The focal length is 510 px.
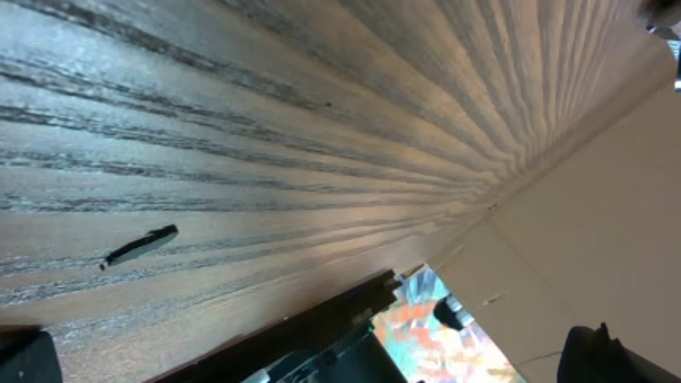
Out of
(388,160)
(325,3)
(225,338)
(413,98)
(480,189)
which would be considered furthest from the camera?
(480,189)

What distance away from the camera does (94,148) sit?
0.185 feet

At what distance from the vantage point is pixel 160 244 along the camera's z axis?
8.9 cm

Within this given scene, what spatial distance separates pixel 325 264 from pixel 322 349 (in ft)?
0.420

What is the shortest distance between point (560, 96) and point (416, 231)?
0.470 feet

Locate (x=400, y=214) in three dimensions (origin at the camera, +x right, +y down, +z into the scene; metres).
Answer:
(0.029, 0.011, 0.249)

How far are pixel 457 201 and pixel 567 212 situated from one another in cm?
46.0

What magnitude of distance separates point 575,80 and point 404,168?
112mm

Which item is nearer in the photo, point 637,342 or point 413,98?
point 413,98

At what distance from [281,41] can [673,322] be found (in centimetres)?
80.4

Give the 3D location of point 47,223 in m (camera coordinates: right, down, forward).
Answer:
(-0.038, 0.004, 0.063)

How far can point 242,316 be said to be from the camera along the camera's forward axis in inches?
8.56

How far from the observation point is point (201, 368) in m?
0.251

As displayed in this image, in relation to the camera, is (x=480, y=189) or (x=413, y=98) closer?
(x=413, y=98)

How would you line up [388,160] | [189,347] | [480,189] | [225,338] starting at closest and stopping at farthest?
[388,160]
[189,347]
[225,338]
[480,189]

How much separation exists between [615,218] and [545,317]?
0.575ft

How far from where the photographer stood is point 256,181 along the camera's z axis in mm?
96

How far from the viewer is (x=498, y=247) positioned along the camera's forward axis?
0.804 metres

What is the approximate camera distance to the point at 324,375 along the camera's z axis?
0.403m

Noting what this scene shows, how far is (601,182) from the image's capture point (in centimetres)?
73.4

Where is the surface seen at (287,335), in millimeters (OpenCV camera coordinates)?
(-34, 91, 324)

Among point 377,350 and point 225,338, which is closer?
point 225,338

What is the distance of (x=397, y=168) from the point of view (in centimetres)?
16.3
